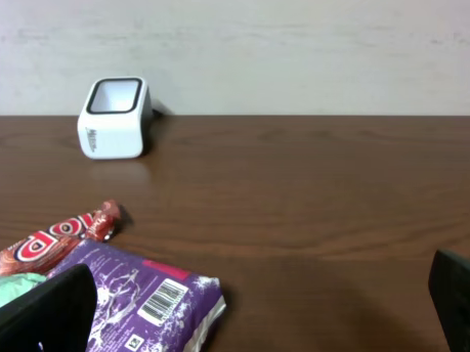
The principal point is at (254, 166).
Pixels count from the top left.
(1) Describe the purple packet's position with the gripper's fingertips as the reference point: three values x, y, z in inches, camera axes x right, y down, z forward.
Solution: (-2.3, 2.1, 4.3)
